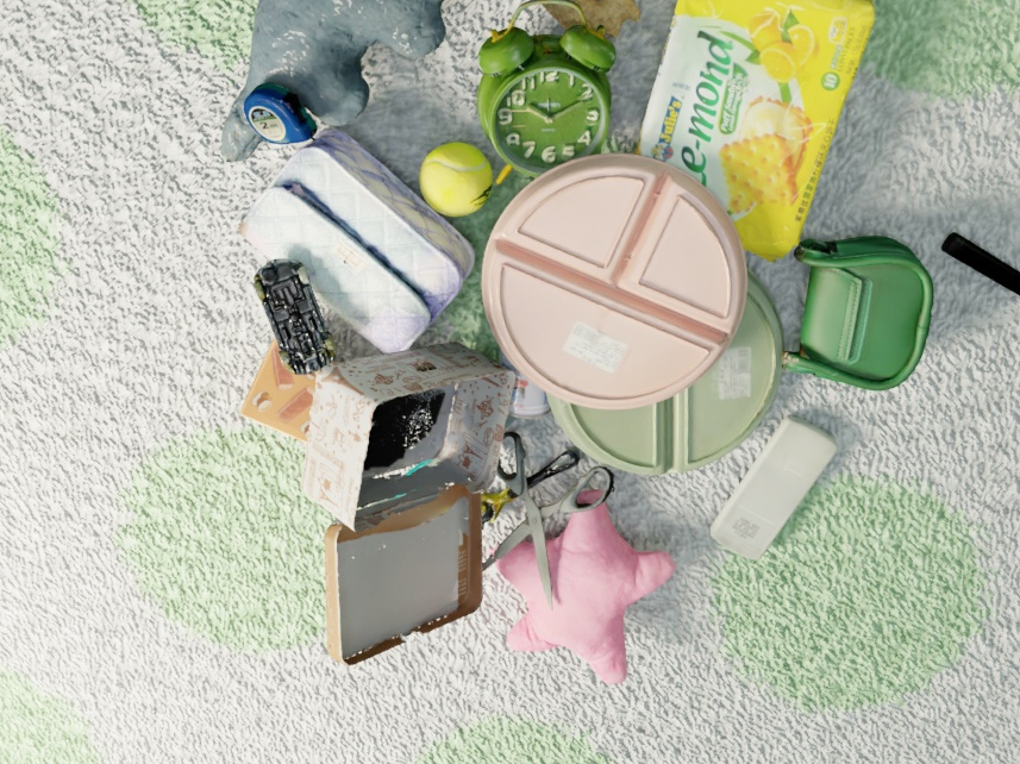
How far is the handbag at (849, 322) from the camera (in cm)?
97.2
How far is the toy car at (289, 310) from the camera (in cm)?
96.3
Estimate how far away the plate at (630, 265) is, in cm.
93.5
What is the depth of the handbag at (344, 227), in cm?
98.4
